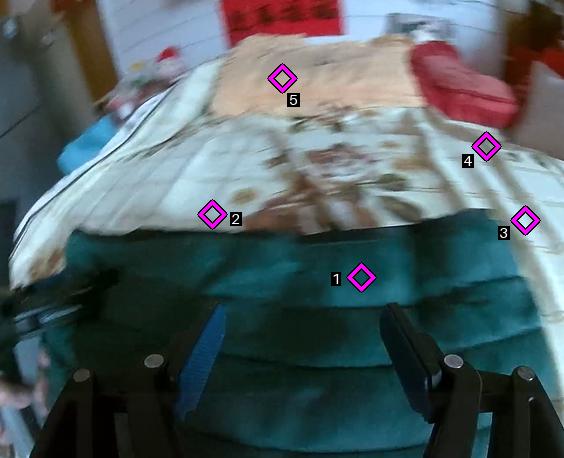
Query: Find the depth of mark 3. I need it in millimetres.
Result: ~246mm.
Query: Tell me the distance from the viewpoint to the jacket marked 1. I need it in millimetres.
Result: ~156mm.
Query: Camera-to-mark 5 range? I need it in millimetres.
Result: ~725mm.
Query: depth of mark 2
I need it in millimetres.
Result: ~364mm.
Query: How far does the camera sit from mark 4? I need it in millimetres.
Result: ~376mm.
